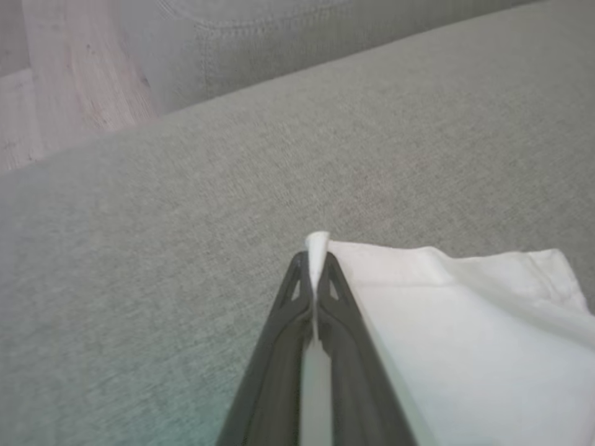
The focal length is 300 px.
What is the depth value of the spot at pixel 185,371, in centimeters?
10.9
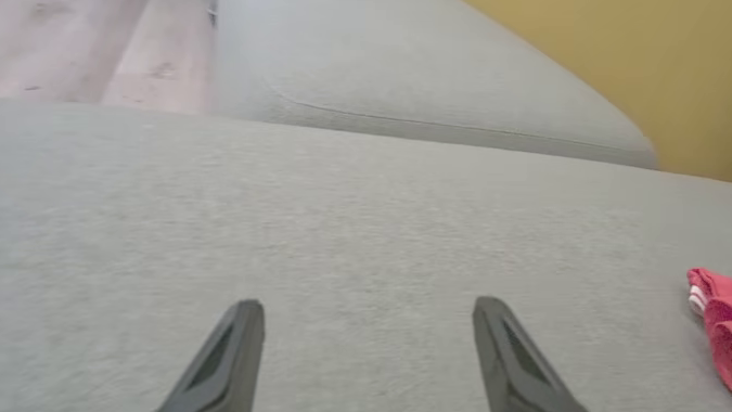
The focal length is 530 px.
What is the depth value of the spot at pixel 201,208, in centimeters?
26.1
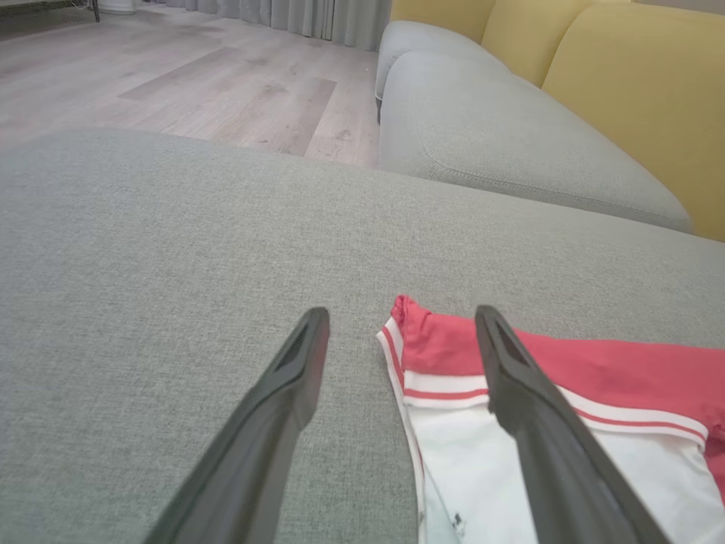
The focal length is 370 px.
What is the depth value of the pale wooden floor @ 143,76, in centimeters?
168.8
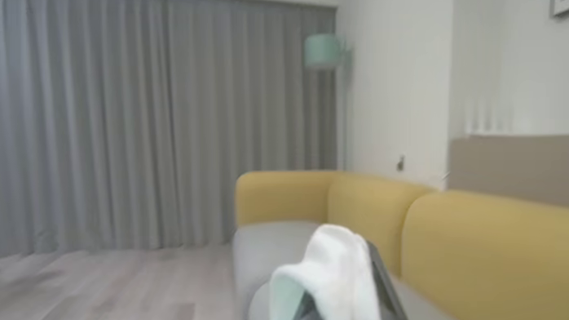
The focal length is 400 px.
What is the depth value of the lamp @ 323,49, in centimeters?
310.6
